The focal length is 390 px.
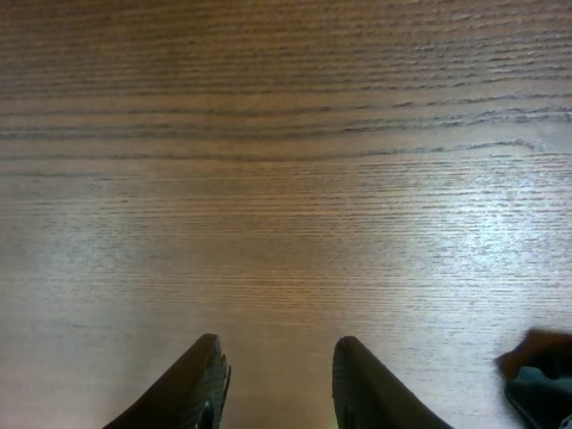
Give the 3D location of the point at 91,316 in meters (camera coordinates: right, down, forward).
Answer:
(-0.120, 0.063, 0.234)

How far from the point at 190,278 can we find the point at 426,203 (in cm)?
12.5

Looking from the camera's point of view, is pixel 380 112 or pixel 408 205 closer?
pixel 380 112

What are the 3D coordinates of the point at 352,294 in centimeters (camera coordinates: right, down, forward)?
(3.4, 4.2, 20.3)

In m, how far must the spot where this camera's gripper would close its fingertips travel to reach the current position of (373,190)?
0.093

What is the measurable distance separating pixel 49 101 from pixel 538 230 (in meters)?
0.215

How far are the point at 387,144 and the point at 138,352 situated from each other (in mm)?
206

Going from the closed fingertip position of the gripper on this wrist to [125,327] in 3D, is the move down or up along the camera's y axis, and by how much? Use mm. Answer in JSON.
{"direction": "down", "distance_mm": 36}

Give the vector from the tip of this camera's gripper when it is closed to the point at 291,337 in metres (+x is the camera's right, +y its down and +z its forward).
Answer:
(0.006, 0.038, 0.134)

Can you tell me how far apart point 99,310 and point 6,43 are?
0.496ft

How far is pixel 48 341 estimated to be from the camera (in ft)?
0.838

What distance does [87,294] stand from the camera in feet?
0.734

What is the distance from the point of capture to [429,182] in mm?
162

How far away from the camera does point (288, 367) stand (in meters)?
0.246

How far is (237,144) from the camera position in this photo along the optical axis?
0.159 m

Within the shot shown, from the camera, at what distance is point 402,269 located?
19.0cm

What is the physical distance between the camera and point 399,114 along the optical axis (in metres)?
0.146

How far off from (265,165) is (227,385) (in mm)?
172

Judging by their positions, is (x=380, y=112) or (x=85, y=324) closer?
(x=380, y=112)

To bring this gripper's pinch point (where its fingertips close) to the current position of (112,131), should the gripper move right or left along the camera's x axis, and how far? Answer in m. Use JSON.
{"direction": "left", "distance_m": 0.071}

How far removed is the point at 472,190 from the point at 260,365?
0.545 ft

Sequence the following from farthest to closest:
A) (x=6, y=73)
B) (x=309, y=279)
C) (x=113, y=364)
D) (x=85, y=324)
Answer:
1. (x=113, y=364)
2. (x=85, y=324)
3. (x=309, y=279)
4. (x=6, y=73)

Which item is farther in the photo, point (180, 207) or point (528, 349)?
point (528, 349)

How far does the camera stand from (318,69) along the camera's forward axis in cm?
13.9

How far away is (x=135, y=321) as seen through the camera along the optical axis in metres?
0.234

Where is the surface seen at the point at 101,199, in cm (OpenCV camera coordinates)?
(-8.8, -0.7, 18.2)

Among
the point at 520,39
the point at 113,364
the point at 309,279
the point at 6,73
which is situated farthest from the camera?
the point at 113,364
